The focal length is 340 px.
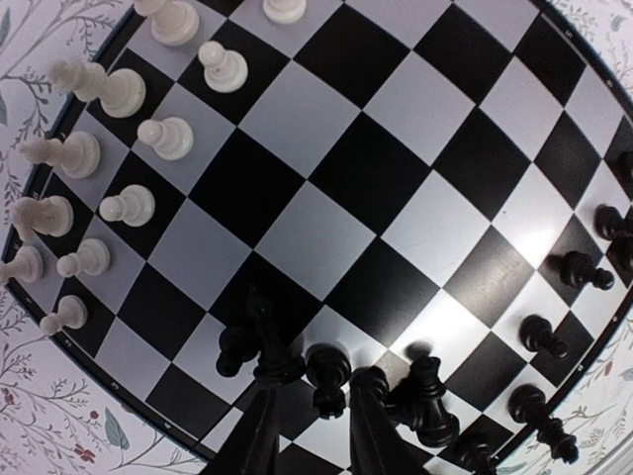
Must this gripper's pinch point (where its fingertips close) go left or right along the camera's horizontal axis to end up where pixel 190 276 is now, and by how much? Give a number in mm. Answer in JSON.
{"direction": "left", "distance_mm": 47}

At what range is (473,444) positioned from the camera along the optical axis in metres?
0.13

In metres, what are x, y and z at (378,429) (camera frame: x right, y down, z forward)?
(0.015, 0.047, 0.070)

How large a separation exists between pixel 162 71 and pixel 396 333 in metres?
0.14

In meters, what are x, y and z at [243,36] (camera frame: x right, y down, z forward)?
(-0.026, -0.073, 0.109)

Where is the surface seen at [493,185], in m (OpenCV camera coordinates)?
(0.068, -0.018, 0.115)

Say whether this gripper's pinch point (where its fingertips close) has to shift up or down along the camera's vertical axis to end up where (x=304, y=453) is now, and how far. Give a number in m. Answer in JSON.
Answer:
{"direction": "down", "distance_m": 0.051}

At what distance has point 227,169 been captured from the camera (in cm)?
11.6

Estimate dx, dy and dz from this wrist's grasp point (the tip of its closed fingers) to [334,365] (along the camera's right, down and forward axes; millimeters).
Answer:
(7, -3, 24)

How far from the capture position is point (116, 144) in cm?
11.6

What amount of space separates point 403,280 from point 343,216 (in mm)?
33

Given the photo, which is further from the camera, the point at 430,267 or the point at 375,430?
the point at 430,267

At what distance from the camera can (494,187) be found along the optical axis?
4.55 inches

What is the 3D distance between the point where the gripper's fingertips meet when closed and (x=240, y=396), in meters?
0.05

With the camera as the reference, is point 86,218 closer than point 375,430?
No

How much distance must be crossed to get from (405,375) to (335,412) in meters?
0.04

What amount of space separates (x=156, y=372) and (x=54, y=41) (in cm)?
18.1

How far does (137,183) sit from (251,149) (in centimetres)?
4.7

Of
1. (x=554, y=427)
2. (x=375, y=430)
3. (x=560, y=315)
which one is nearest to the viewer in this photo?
(x=375, y=430)

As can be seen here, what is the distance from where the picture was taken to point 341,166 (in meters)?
0.12

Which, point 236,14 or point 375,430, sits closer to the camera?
point 375,430

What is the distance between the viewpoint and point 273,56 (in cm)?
11.0

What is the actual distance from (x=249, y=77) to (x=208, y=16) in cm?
3.3

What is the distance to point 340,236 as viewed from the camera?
11.9 centimetres

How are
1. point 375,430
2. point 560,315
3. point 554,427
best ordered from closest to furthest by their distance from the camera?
1. point 375,430
2. point 554,427
3. point 560,315

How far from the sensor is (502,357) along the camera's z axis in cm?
12.5

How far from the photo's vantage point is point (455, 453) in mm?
131
